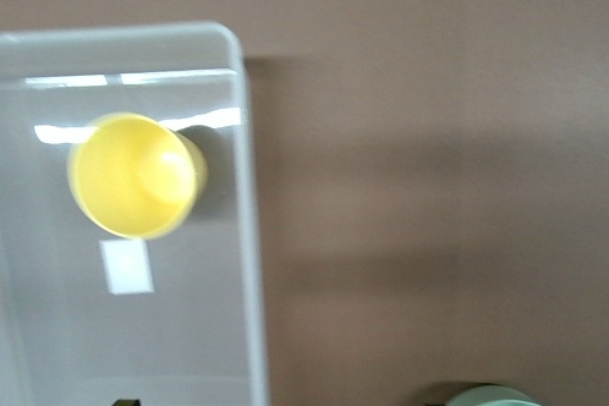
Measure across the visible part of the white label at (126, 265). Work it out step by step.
True size ≈ 3.8 cm
Edge pixels: (105, 269), (149, 262)
Size in the image = sqrt((149 - 105)^2 + (269 - 262)^2) = 45 px
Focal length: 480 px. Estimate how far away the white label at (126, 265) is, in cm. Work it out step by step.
Distance from the camera = focal length * true size / size in the image = 480 * 3.8 / 45 = 40.5 cm
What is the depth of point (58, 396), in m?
0.421
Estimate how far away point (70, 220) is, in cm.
38.6
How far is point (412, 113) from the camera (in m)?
0.364
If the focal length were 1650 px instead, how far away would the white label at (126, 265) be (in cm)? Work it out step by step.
Distance from the camera = focal length * true size / size in the image = 1650 * 3.8 / 45 = 139.3 cm
